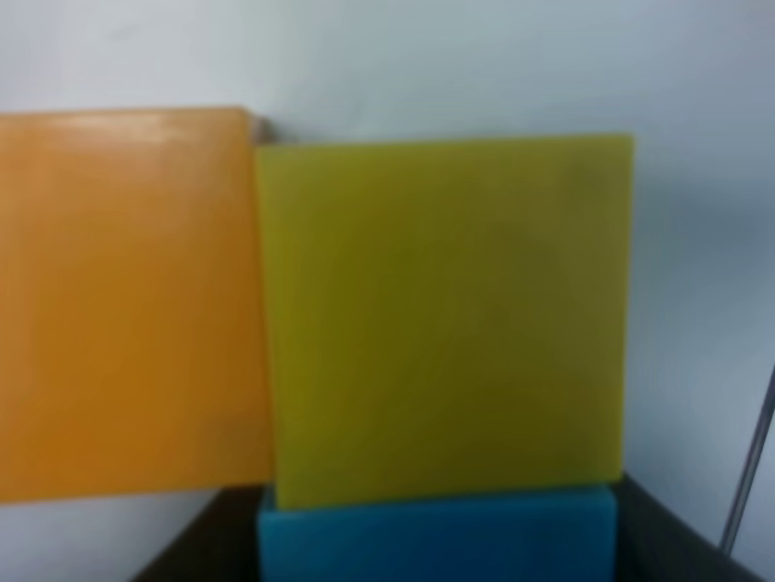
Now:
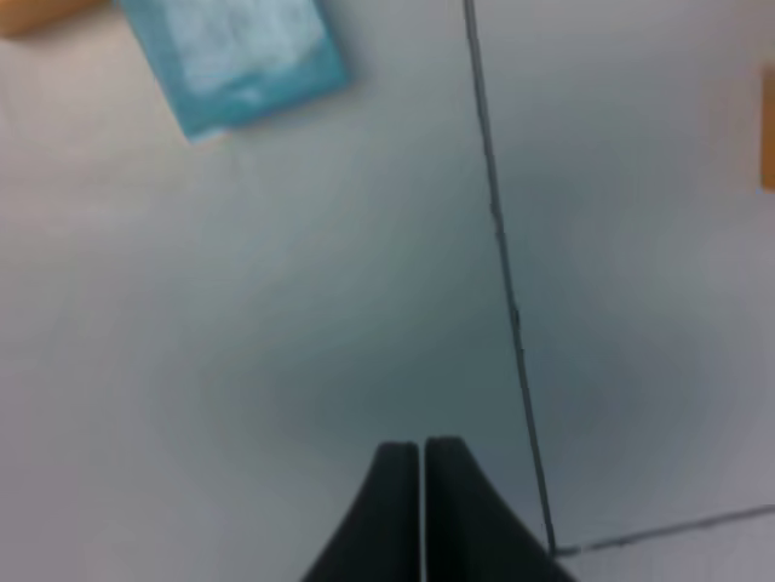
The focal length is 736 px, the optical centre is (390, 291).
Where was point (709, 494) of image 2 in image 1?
out of view
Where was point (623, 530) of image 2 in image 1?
out of view
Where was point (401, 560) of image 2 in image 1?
on the gripper
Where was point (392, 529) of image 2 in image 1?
on the gripper
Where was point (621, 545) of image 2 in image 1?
out of view
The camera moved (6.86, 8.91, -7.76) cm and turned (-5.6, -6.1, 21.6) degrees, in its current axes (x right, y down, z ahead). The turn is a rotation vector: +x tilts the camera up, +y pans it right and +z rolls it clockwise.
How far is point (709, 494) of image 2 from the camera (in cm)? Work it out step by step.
Match in image 1: out of view, so can't triangulate
Estimated depth ≈ 26.7 cm
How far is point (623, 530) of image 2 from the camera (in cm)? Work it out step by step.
Match in image 1: out of view, so can't triangulate
Estimated depth ≈ 26.6 cm
